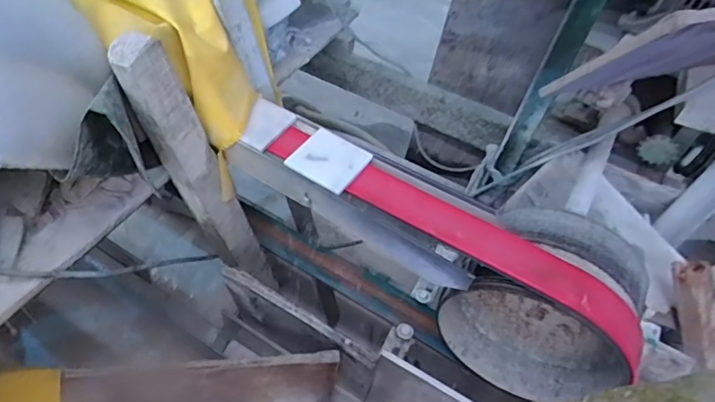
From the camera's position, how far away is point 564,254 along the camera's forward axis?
2.462 ft

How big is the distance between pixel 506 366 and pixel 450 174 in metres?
0.955

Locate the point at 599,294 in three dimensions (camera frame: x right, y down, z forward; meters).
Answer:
(0.322, 0.127, 0.721)

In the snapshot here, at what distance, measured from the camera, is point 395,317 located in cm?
95.2

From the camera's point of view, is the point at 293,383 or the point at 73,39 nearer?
the point at 73,39

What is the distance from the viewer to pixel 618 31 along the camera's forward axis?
119.4cm

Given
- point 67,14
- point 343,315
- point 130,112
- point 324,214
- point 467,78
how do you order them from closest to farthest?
point 67,14
point 130,112
point 324,214
point 343,315
point 467,78

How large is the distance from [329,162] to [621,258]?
1.484 ft

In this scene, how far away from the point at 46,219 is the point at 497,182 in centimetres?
96.1

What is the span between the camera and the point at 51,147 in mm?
544

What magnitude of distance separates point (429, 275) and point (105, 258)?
3.037ft

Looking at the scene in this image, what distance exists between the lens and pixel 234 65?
30.16 inches

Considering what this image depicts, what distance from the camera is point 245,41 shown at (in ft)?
2.682

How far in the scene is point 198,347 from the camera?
46.75 inches

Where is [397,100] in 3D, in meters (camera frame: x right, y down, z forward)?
(0.109, -0.287, 1.453)

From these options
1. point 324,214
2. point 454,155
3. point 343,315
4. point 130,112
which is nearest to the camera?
point 130,112

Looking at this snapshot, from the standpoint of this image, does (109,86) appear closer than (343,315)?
Yes

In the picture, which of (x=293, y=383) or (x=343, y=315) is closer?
(x=293, y=383)

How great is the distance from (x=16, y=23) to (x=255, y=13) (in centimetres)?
39.5

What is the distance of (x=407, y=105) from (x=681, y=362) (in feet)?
2.803

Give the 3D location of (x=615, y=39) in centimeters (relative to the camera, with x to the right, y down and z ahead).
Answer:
(55.8, -35.5, 117.7)

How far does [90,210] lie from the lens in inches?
28.26

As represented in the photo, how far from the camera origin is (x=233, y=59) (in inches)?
30.11
